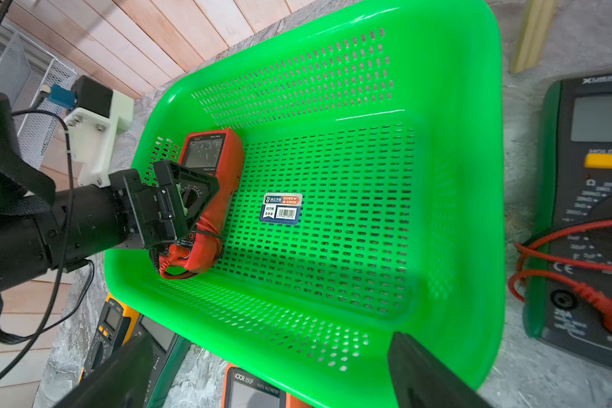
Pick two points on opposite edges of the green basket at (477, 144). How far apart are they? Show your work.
Actual size: about 27.6 cm
Opposite edges: (300, 27), (306, 401)
Size in the image = sqrt((306 - 300)^2 + (401 - 27)^2) = 374 px
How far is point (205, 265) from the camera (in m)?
0.30
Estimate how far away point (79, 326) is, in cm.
49.8
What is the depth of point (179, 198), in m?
0.23
